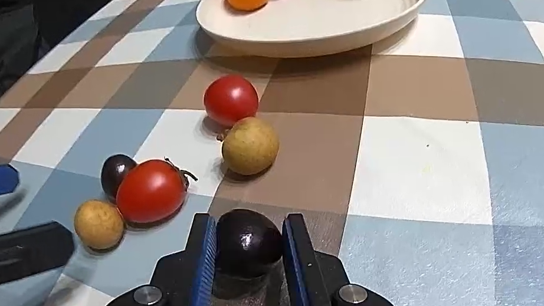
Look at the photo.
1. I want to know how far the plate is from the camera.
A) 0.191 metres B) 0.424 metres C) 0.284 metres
C
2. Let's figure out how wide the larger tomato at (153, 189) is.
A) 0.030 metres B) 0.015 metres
A
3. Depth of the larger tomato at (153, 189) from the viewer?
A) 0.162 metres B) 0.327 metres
A
